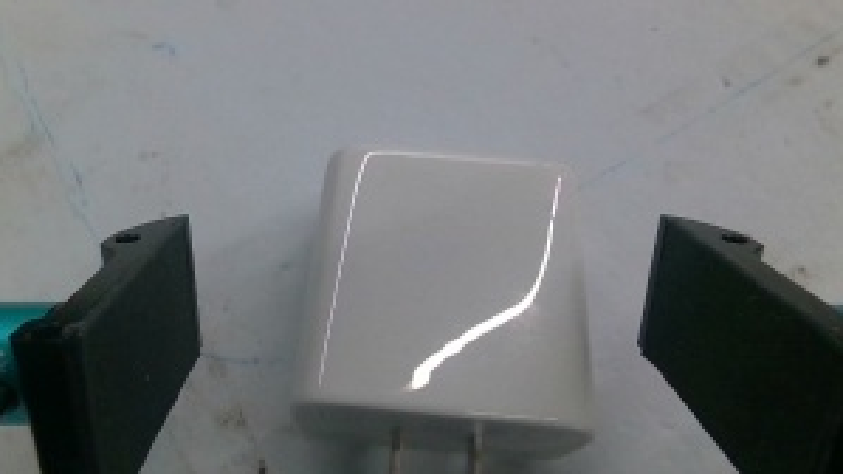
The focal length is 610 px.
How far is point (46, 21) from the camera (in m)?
0.16
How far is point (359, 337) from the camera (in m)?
0.09
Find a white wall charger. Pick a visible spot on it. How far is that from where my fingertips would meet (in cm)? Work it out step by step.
Where the fingertips would meet: at (419, 288), depth ≈ 11.4 cm
White wall charger: at (446, 297), depth ≈ 9.7 cm
Forward = object depth − fingertip depth = 9.7 − 11.4 = -1.7 cm
Right of the fingertips ≈ 0.3 cm
Down from the fingertips ≈ 0.0 cm
Distance = √(forward² + right² + down²) = √((-1.7)² + 0.3² + 0.0²) = 1.7 cm
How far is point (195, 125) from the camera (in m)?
0.15
